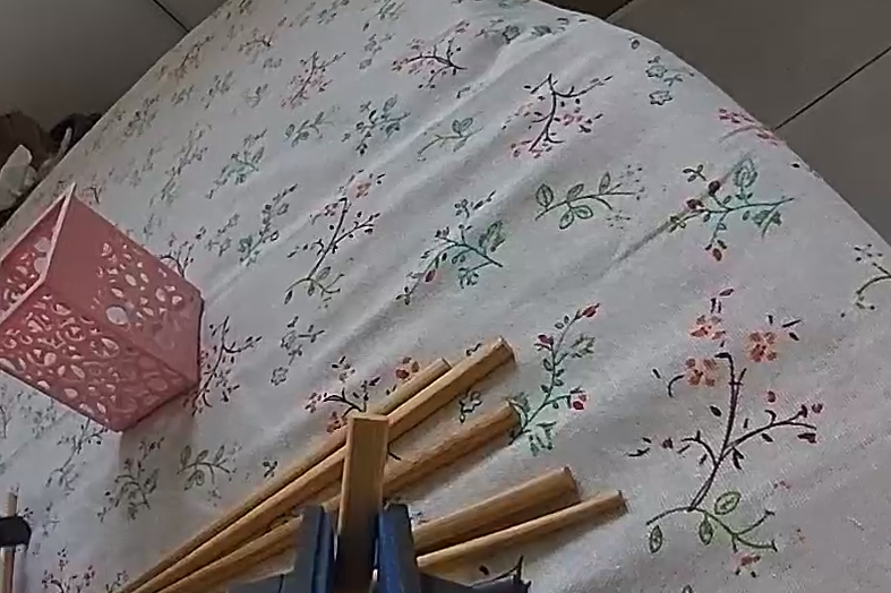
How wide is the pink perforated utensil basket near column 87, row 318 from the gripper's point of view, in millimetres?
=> The physical width of the pink perforated utensil basket near column 87, row 318 comes out to 91mm.
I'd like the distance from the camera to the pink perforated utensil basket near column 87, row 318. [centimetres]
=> The camera sees the pink perforated utensil basket near column 87, row 318 at a depth of 30.4cm.
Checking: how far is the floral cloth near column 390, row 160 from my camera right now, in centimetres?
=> From the lens, the floral cloth near column 390, row 160 is about 33.8cm away.
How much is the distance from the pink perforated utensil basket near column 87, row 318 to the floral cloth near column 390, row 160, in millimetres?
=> The segment joining the pink perforated utensil basket near column 87, row 318 and the floral cloth near column 390, row 160 has a length of 165mm.
